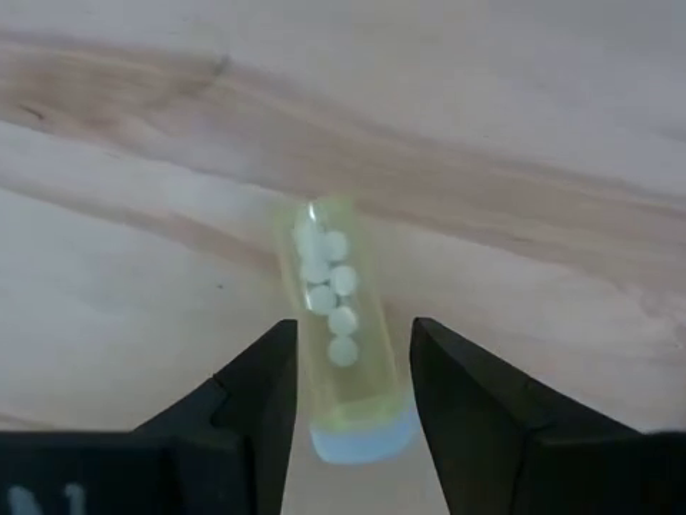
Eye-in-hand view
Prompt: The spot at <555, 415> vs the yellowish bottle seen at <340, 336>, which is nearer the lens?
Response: The spot at <555, 415>

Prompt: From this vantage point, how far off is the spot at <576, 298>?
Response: Approx. 14.0 centimeters

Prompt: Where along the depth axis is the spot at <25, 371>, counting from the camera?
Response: Approx. 12.4 centimeters

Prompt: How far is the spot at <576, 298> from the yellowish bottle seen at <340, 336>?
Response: Approx. 7.1 centimeters

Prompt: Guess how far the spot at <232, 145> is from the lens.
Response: Approx. 13.0 centimeters

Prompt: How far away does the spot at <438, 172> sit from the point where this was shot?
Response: Approx. 13.6 centimeters

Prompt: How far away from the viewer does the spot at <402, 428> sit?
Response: Approx. 13.3 centimeters

